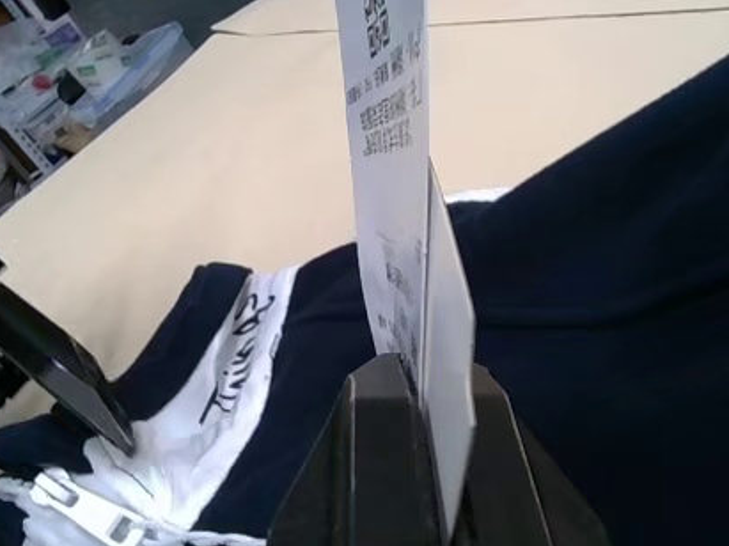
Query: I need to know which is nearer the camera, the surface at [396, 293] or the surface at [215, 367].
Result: the surface at [396, 293]
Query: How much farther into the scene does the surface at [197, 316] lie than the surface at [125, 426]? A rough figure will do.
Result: 35 millimetres
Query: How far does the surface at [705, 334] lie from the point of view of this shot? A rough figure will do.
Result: 140 millimetres
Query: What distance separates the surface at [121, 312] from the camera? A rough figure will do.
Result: 349 millimetres
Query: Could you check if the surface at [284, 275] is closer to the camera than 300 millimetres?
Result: yes
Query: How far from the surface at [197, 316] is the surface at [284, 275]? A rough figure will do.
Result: 39 millimetres
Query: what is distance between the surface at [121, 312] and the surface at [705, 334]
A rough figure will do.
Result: 283 millimetres
